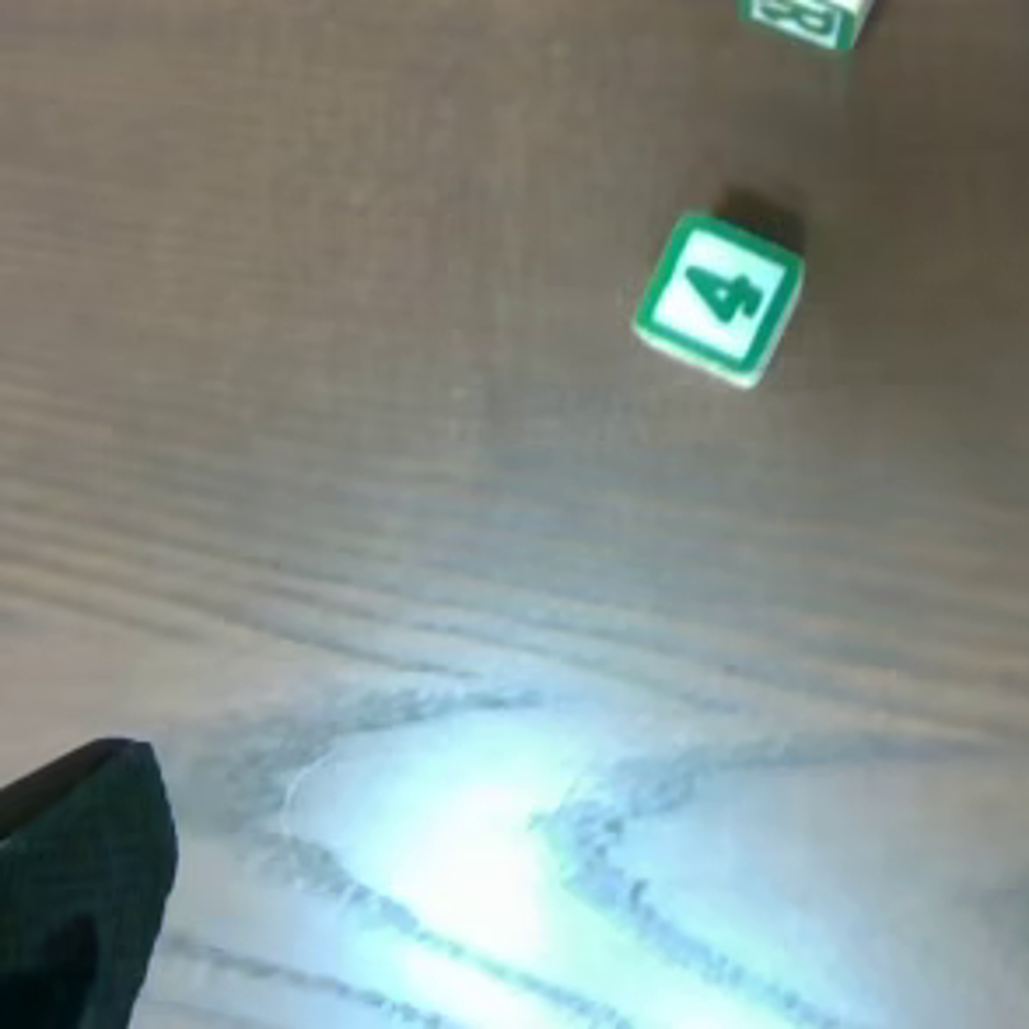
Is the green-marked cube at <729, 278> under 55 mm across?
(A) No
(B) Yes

(B) Yes

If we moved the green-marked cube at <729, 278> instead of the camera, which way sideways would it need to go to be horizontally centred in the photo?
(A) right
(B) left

(B) left

